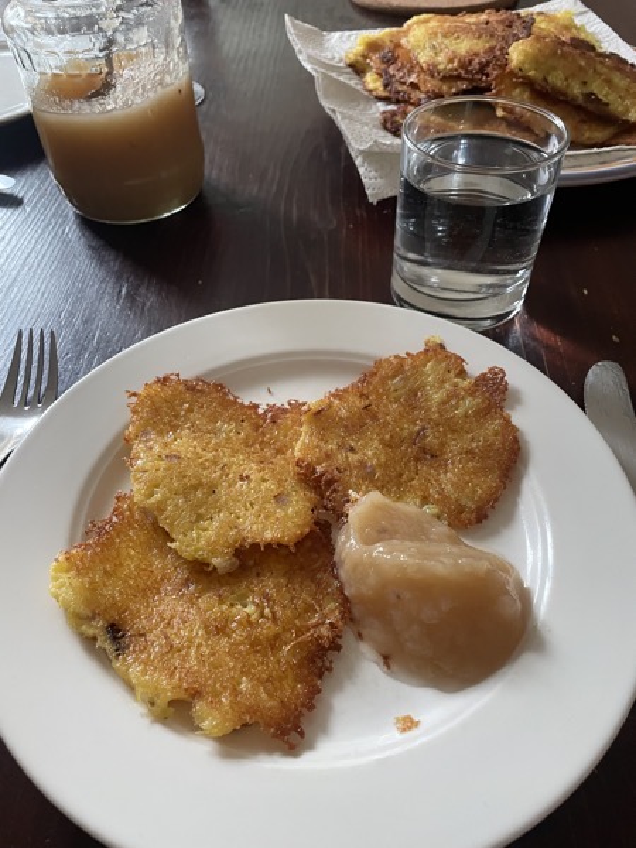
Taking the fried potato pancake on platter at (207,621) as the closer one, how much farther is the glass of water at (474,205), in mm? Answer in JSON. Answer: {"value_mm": 91}
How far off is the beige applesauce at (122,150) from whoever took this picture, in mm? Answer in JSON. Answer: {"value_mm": 527}
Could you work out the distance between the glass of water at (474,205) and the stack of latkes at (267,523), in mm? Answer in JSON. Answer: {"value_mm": 175}
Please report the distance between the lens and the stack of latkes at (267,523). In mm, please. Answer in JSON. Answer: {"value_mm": 403}
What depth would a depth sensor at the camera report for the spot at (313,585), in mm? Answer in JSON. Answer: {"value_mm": 400}
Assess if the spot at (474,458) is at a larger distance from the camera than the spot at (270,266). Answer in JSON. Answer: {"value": false}
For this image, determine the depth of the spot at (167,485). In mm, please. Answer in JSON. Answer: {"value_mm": 412}
